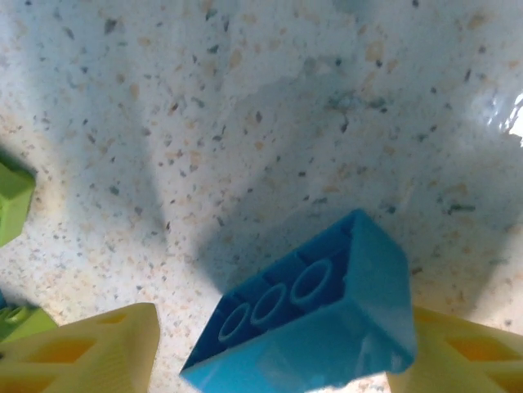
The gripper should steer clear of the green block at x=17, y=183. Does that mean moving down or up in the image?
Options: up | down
down
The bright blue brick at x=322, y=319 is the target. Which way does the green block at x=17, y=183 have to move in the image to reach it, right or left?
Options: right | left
right
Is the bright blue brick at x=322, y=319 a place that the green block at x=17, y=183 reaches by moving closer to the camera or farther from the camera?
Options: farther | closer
closer
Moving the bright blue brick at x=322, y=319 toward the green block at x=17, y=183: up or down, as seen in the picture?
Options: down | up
up
